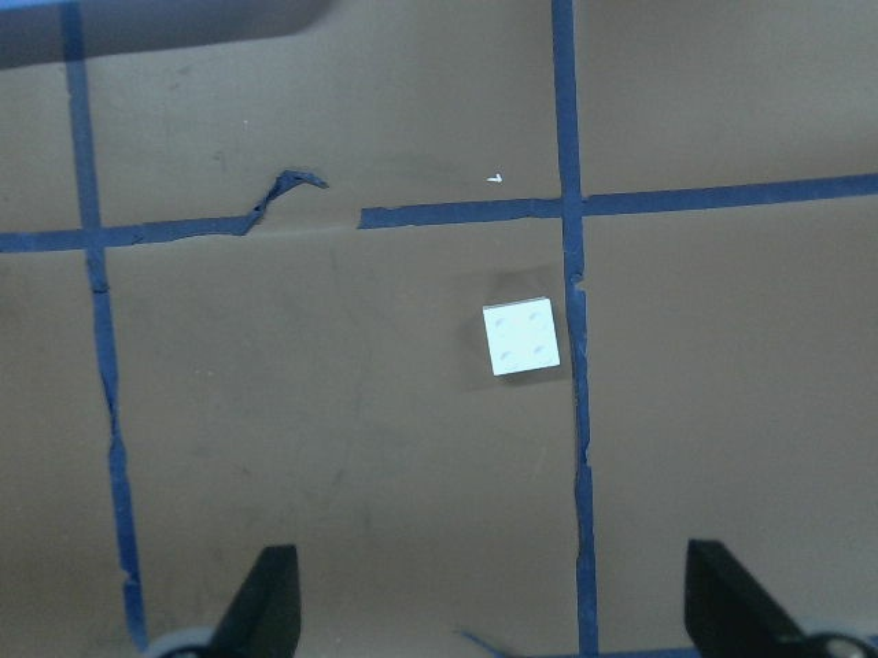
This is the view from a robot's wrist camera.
**Question:** What distance lies between the white block at pixel (x=523, y=343) and the tips of the gripper? A rough figure will do.
**Answer:** 16 cm

